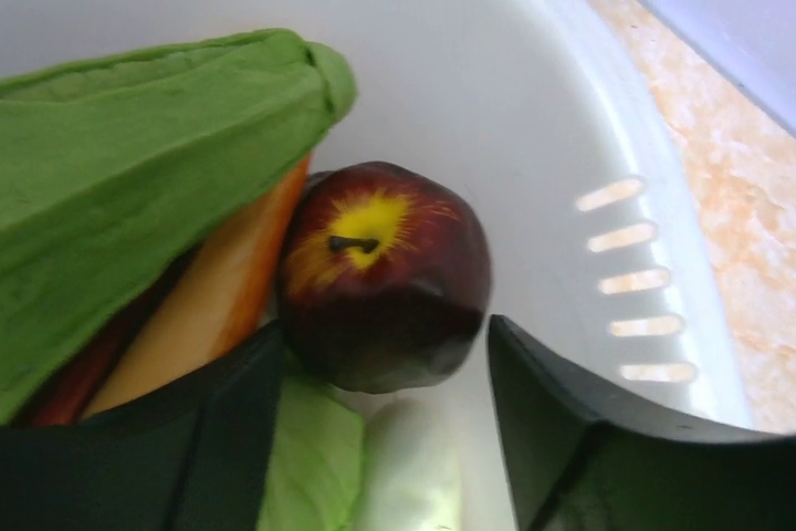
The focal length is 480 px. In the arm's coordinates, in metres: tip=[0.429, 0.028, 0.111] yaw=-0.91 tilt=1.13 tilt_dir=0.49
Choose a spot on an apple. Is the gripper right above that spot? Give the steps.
Apple: pixel (381, 282)
Spot straight below the gripper: (389, 327)
Error right in the image ≈ -0.011 m
Error up in the image ≈ 0.009 m
Image right, in the arm's axes = (cos(yaw), sin(yaw)) = (cos(-0.91), sin(-0.91)) = (0.614, -0.790)
Image up, in the arm's axes = (-sin(yaw), cos(yaw)) = (0.790, 0.614)
Move = error right * image right + error up * image up = -0.011 * (0.614, -0.790) + 0.009 * (0.790, 0.614) = (0.000, 0.014) m
Goal = tip + move = (0.429, 0.028) + (0.000, 0.014) = (0.429, 0.042) m
Length of the move = sqrt(0.000^2 + 0.014^2) = 0.014 m
Lined up (within 0.02 m)? 0.014 < 0.02, so yes
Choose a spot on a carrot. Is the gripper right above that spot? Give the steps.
Carrot: pixel (211, 300)
Spot straight below the gripper: (389, 327)
Error right in the image ≈ -0.053 m
Error up in the image ≈ 0.004 m
Image right, in the arm's axes = (cos(yaw), sin(yaw)) = (cos(-0.91), sin(-0.91)) = (0.614, -0.790)
Image up, in the arm's axes = (-sin(yaw), cos(yaw)) = (0.790, 0.614)
Move = error right * image right + error up * image up = -0.053 * (0.614, -0.790) + 0.004 * (0.790, 0.614) = (-0.029, 0.044) m
Goal = tip + move = (0.429, 0.028) + (-0.029, 0.044) = (0.400, 0.072) m
Length of the move = sqrt((-0.029)^2 + 0.044^2) = 0.053 m
Lined up (within 0.02 m)? 0.053 >= 0.02, so no
